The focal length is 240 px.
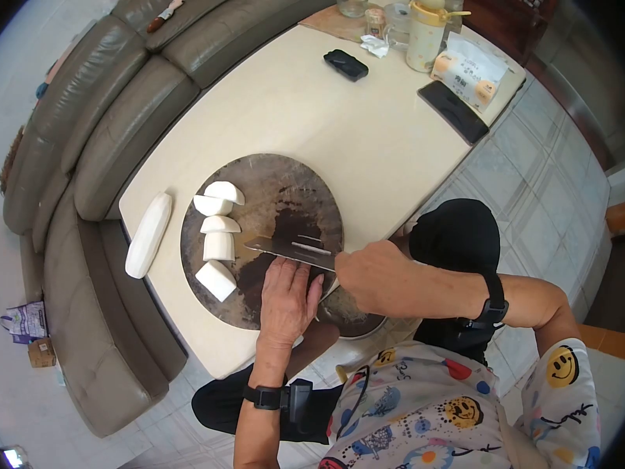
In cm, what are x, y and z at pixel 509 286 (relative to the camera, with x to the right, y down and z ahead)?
(21.6, 5.2, 19.2)

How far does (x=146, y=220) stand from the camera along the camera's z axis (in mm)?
433

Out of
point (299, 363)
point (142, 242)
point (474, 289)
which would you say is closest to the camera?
point (474, 289)

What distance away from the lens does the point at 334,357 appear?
81.8 cm

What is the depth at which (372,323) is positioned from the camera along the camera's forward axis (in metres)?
0.820

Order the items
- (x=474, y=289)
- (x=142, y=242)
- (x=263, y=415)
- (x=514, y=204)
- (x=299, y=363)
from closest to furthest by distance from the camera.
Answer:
(x=474, y=289) → (x=263, y=415) → (x=142, y=242) → (x=299, y=363) → (x=514, y=204)

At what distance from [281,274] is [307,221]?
3.86 inches

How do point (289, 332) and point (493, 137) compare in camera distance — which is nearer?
point (289, 332)

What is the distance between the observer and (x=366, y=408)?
0.290m

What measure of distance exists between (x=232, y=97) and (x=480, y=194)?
93.5 cm

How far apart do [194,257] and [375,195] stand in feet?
1.154

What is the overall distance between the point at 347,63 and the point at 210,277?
51.3 centimetres

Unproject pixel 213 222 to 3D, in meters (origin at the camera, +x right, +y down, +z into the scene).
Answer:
(-0.158, -0.020, 0.363)

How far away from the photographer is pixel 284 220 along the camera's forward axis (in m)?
0.393

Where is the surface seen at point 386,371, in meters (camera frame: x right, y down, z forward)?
(0.129, 0.231, 0.347)

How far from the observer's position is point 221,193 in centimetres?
37.3

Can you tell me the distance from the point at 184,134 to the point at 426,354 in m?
0.722

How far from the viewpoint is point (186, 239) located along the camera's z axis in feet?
1.397

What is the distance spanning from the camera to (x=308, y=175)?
0.394 meters

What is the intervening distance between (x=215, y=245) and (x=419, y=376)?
0.399 m

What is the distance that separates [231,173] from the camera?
0.425 metres

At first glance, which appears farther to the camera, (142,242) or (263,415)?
(142,242)

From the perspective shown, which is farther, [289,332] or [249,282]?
[249,282]
